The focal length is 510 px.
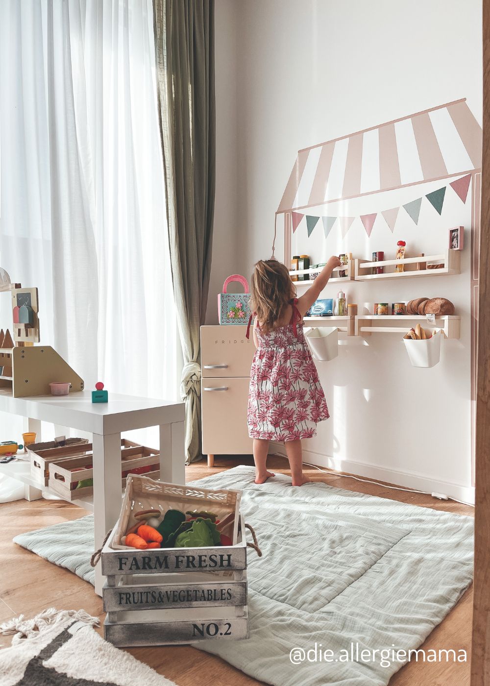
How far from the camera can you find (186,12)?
3.43 metres

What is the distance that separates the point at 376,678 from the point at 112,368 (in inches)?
88.0

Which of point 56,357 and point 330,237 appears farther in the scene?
point 330,237

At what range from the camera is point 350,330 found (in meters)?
2.97

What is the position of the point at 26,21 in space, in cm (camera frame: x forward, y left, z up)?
(263, 111, 164)

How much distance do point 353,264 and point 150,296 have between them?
1.30 meters

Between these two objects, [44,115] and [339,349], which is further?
[339,349]

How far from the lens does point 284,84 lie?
3512 millimetres

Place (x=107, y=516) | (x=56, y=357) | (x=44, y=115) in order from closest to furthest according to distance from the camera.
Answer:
(x=107, y=516) < (x=56, y=357) < (x=44, y=115)

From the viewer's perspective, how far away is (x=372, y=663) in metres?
1.37

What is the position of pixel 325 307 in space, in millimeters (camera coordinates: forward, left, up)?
(3141, -492, 214)

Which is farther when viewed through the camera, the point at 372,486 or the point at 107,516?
the point at 372,486

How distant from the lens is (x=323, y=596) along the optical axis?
170cm

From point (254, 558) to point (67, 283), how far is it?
1.78 meters

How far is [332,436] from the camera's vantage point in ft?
10.8

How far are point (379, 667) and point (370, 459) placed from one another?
178 centimetres

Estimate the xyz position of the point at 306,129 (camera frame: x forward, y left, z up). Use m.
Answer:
(3.38, -0.40, 1.40)

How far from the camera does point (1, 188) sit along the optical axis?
258cm

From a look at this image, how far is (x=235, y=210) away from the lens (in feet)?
12.9

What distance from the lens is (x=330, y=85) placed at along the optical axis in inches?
127

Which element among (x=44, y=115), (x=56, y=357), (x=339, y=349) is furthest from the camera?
(x=339, y=349)

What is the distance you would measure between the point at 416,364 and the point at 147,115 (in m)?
2.26

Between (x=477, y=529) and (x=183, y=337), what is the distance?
2.78 meters
